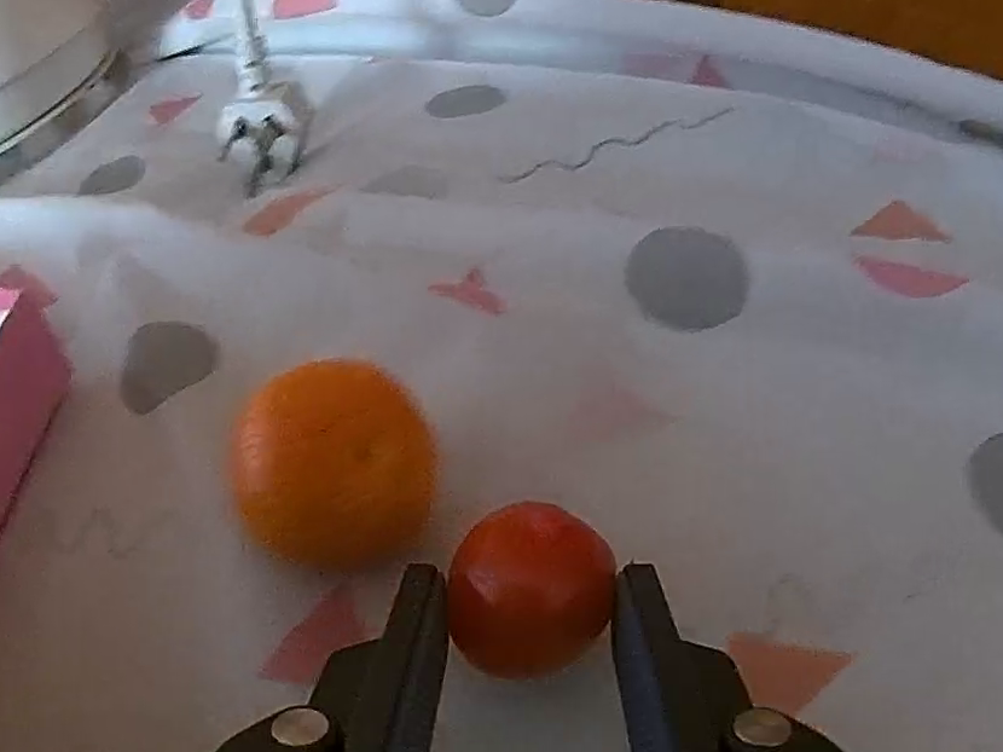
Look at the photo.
Which side of the small round fruit at (332, 451) is the red tomato at (533, 571) on, right or left? Right.
If the box drawn around the red tomato at (533, 571) is expanded until it covers the small round fruit at (332, 451) too, which vertical edge of the box stays where it was, the right or left one? Right.
